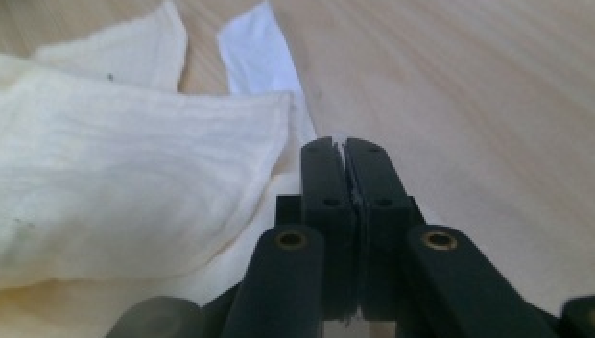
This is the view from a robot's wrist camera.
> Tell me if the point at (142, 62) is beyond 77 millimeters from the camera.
yep
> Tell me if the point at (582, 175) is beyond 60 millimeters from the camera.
yep
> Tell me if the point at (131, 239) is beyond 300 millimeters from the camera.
nope
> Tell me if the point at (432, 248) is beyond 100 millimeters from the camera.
nope
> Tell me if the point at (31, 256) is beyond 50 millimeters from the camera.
yep
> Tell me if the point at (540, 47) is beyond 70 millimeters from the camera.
yep
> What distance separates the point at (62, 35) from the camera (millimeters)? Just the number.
206
